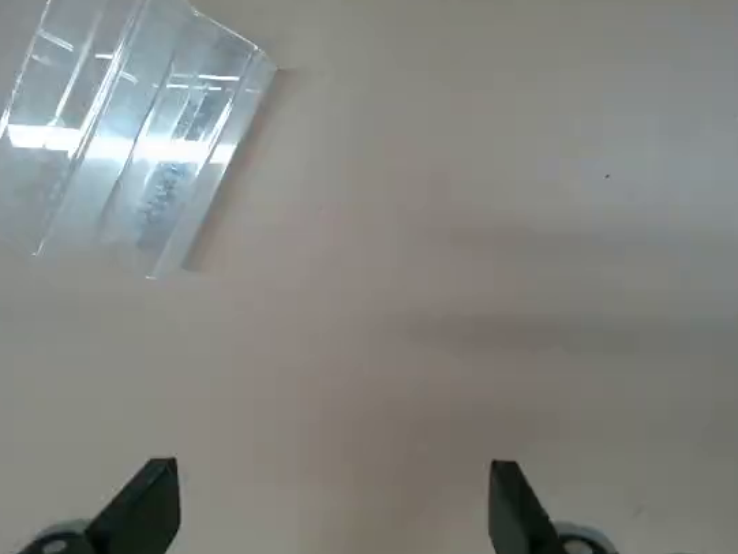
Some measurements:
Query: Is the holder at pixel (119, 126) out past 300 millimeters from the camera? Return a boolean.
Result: True
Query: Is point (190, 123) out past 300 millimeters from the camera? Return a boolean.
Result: True
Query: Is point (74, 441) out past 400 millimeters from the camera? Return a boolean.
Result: True
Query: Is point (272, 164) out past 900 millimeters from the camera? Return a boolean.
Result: False
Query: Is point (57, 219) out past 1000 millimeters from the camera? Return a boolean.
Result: False
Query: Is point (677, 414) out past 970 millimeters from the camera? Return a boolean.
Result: False
